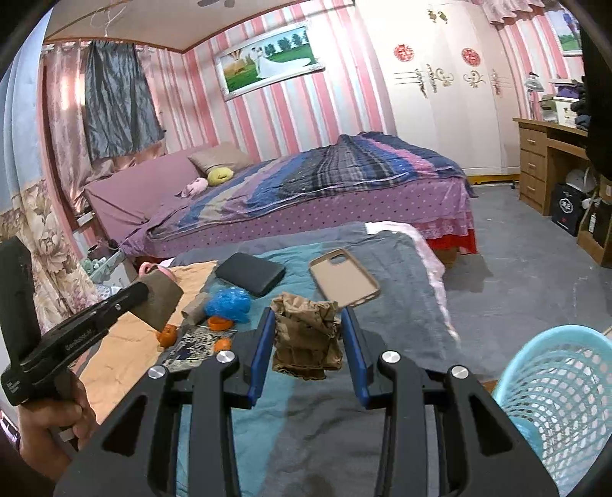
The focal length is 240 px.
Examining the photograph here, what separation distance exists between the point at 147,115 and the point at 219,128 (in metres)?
1.178

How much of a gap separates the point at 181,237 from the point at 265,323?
123.3 centimetres

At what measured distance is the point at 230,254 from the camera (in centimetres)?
54.9

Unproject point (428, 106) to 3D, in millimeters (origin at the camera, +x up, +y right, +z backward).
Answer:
(1349, 1130, -1672)

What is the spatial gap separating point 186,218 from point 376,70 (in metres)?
2.533

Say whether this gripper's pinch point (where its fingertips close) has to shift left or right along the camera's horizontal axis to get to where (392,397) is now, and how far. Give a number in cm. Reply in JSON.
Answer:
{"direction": "right", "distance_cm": 2.5}

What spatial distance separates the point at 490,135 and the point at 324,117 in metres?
1.884

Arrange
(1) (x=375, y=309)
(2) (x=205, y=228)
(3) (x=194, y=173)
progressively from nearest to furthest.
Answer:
(1) (x=375, y=309)
(2) (x=205, y=228)
(3) (x=194, y=173)

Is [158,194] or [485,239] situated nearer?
[485,239]

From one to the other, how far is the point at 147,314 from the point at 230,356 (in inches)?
6.33

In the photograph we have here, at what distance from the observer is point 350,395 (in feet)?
0.658

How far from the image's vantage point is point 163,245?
1.194 m

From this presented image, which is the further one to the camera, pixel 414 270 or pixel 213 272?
pixel 213 272

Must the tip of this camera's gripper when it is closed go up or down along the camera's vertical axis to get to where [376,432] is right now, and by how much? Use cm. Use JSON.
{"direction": "down", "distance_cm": 12.6}

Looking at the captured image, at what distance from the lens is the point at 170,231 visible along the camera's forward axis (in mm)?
1175

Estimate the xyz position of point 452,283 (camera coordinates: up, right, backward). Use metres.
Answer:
(-0.149, 0.669, -0.930)

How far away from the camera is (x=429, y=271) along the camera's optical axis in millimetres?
353

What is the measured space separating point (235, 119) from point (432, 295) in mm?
3099

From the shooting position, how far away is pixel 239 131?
2672mm

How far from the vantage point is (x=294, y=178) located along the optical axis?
1101mm

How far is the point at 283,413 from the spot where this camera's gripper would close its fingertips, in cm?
15.0

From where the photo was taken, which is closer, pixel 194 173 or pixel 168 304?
pixel 168 304

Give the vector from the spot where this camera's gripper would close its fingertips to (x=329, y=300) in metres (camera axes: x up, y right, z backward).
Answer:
(-0.033, 0.030, -0.199)

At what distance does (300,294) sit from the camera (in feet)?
1.207

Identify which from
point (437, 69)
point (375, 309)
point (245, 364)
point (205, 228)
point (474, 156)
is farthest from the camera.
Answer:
point (474, 156)

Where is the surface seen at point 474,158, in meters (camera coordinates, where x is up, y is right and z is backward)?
(0.932, 1.678, -1.796)

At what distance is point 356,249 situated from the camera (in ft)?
1.406
